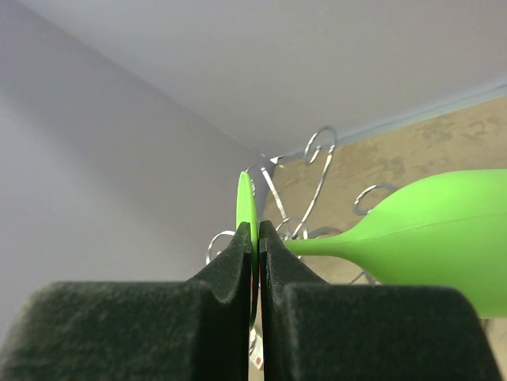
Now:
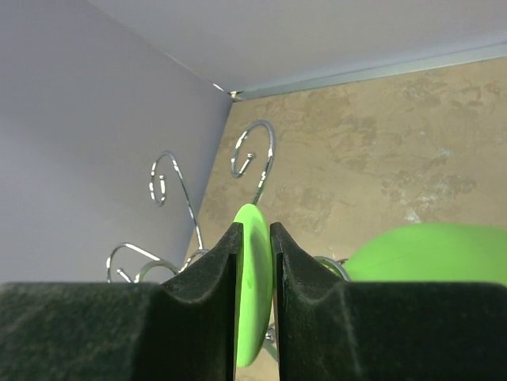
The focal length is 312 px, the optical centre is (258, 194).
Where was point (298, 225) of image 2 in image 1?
hidden
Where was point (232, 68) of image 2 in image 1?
[276, 136]
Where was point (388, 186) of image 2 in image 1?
hidden
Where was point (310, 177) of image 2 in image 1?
[351, 212]
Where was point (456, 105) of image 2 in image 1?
[467, 137]
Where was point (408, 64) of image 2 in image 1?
[422, 114]
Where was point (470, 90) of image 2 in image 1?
[476, 124]
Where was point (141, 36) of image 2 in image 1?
[204, 117]
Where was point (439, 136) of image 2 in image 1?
[457, 161]
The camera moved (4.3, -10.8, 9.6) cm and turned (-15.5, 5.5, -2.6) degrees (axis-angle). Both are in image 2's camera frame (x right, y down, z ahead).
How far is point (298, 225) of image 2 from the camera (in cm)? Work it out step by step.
In image 1: hidden, so can't triangulate
Depth by eye ≈ 58.5 cm
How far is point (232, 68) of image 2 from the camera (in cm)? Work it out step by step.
In image 1: (276, 136)
Lens distortion: small
Without the rotation = (276, 136) rotated by (15.5, -5.5, 2.6) degrees = (251, 42)
Disparity in y = 42 − 68 = -26 px
Pixels from centre = 42 − 194 = -152 px
Depth = (focal length × move down − pixels from centre × move ahead) / disparity = (312 × (-10.8) − (-152) × 9.6) / (-26) = (-3369.6 − (-1459.2)) / (-26) = -1910.4 / (-26) = 73.5 cm
